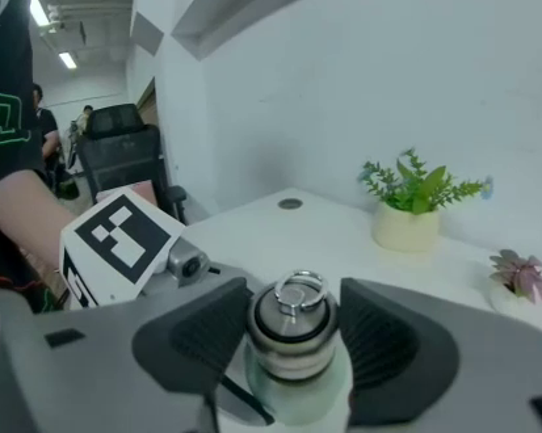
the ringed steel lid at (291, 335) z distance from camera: 10.6 cm.
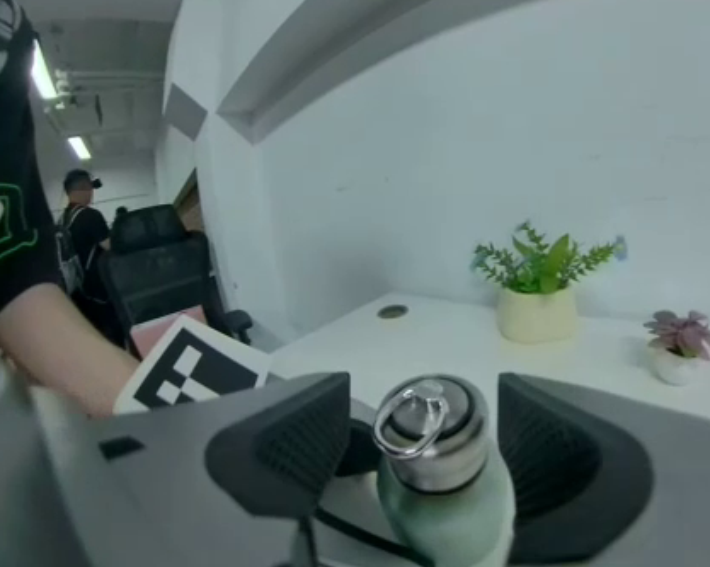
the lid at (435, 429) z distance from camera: 9.5 cm.
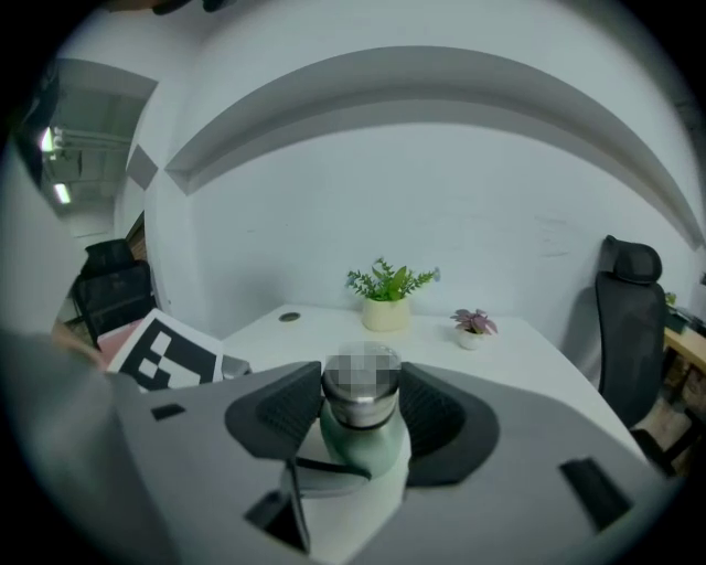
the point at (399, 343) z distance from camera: 35.3 cm.
